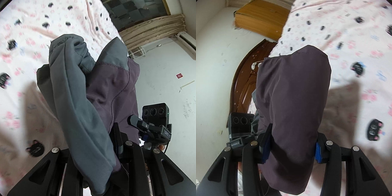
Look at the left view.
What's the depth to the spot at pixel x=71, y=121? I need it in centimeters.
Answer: Its depth is about 5.7cm.
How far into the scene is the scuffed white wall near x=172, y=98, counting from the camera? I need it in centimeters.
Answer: 115.4cm.
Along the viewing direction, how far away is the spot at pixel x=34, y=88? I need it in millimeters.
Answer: Roughly 150mm from the viewpoint.
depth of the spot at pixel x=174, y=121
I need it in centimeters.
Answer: It's 101.7cm away.
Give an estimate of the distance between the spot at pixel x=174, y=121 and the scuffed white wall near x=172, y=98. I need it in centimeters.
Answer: They're about 39.0cm apart.
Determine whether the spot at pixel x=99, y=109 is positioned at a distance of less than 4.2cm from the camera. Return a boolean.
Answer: false
